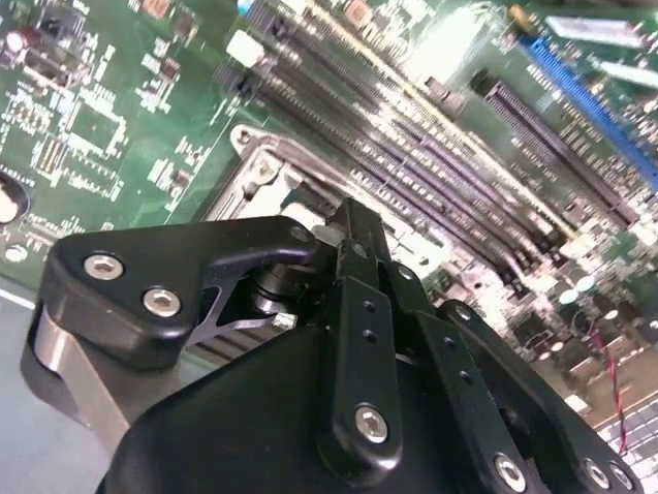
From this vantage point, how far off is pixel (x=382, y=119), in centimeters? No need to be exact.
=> 15 centimeters
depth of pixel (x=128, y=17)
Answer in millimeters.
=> 132 millimeters
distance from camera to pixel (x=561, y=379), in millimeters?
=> 206 millimeters
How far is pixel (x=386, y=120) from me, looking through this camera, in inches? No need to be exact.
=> 6 inches
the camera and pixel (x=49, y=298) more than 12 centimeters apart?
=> Nope
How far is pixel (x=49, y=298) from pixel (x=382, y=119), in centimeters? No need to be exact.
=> 12 centimeters
